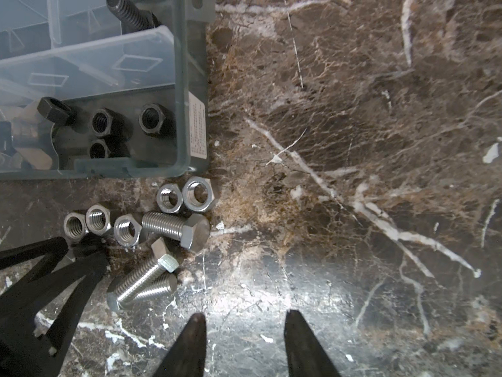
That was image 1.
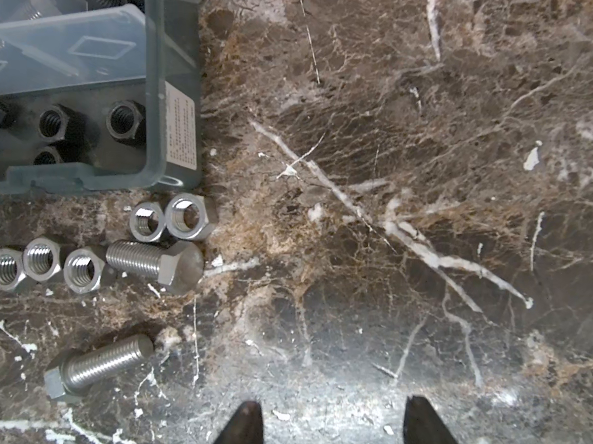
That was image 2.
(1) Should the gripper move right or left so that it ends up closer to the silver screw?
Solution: Left.
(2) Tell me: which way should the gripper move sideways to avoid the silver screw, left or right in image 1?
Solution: Right.
